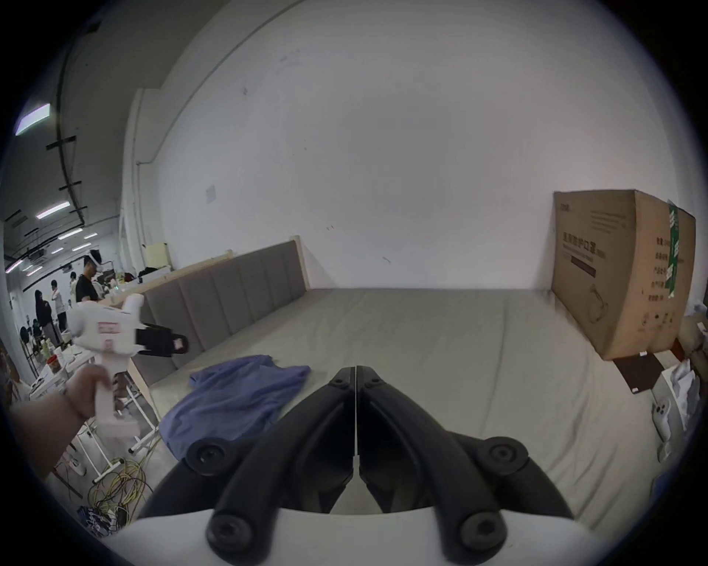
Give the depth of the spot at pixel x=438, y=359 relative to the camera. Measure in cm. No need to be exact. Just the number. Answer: 55
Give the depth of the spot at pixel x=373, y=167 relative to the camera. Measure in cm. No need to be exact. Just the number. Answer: 101
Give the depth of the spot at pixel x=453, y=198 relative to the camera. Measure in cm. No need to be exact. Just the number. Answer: 90
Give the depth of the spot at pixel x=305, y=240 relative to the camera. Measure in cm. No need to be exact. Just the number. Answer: 137
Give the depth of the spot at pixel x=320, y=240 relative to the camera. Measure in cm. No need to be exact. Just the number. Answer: 131
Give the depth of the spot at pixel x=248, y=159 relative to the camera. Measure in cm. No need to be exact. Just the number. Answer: 136
